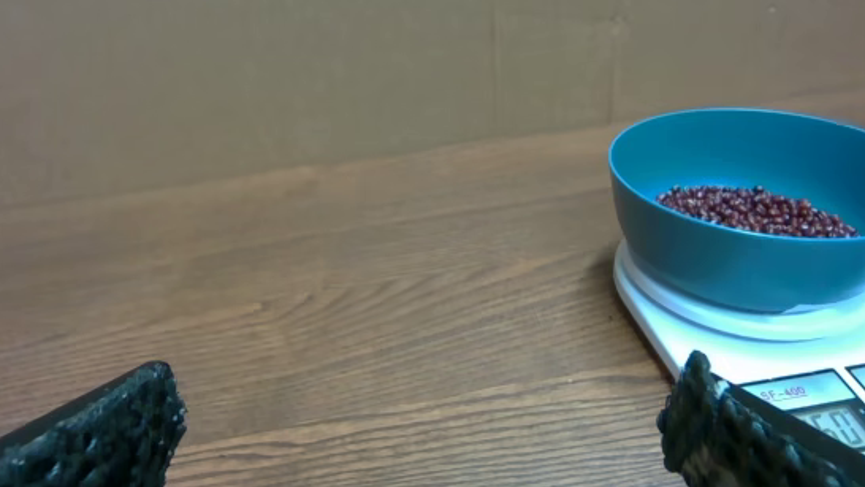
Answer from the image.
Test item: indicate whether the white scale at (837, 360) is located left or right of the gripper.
right
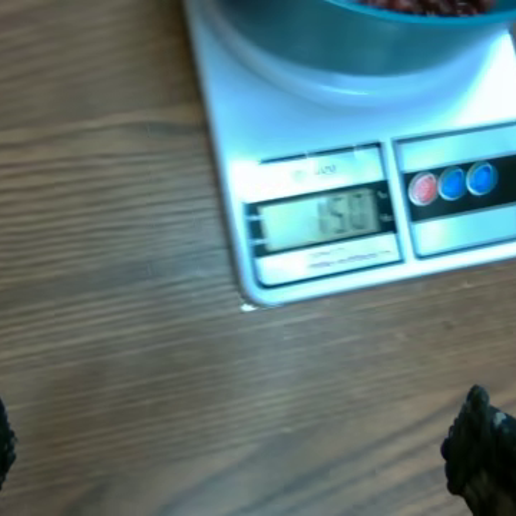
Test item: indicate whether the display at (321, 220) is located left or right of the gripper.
right
